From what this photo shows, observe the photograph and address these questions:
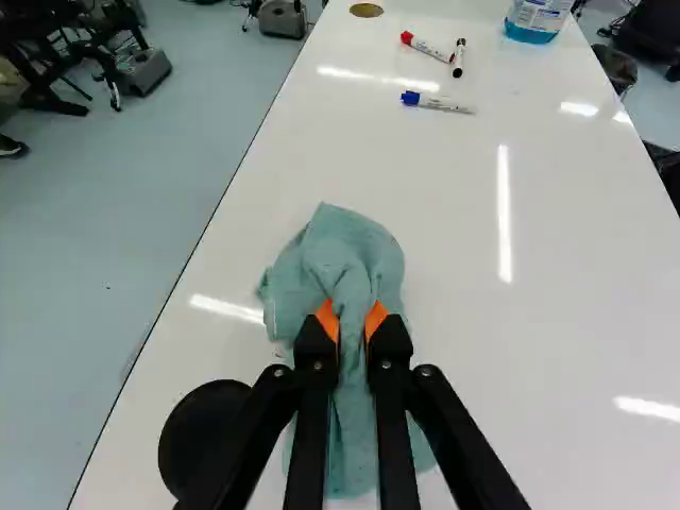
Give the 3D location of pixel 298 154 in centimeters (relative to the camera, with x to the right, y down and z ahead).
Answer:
(-7.2, -15.9, 36.0)

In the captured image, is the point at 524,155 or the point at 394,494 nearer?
the point at 394,494

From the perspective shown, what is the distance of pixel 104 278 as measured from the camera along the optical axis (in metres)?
1.089

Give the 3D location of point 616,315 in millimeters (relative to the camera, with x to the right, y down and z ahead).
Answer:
(283, 51, 260)

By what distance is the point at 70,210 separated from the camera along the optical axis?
1.252m

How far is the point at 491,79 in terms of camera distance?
45.9 cm

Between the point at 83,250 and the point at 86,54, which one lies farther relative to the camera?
the point at 86,54

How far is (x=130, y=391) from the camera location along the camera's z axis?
0.736 feet

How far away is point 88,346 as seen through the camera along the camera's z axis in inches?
37.84

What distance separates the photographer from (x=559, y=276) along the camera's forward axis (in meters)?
0.279

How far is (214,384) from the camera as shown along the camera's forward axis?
227 millimetres

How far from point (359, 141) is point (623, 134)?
0.434 metres

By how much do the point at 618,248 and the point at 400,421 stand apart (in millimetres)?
374

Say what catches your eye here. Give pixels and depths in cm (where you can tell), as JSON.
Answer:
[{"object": "towel", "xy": [337, 255]}, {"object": "tabletop", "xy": [510, 351], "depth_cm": 24.3}]

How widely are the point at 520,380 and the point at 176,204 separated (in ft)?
4.961

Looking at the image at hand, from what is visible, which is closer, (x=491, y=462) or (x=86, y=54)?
(x=491, y=462)

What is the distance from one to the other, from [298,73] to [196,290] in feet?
1.390

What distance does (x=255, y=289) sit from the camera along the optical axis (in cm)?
26.9
